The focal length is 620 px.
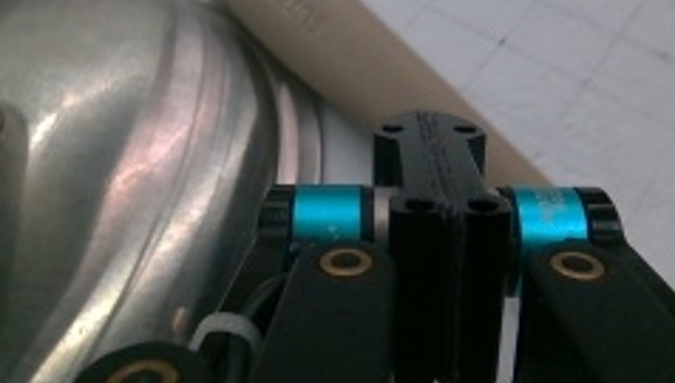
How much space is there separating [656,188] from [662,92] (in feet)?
0.09

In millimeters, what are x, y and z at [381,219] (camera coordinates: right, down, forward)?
(5, 3, 76)

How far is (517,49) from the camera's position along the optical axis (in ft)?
0.51

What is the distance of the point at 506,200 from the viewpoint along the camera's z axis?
0.253 ft

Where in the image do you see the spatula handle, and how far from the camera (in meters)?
(313, 32), 0.144 meters

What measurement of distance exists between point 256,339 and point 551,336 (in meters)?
0.03

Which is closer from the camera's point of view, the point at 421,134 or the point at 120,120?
the point at 421,134

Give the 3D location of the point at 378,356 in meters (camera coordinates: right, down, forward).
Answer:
(0.004, 0.014, 0.055)

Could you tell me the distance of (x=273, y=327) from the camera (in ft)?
0.19

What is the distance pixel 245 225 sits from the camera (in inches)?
5.22

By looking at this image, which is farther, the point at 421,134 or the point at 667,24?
the point at 667,24

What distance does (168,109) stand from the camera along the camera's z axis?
14.6 cm

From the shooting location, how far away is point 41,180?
13.5 centimetres

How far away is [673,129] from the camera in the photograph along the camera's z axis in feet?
0.46

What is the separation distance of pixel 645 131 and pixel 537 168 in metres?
0.03

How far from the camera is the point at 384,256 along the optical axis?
68mm

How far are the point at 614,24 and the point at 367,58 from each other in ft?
0.23
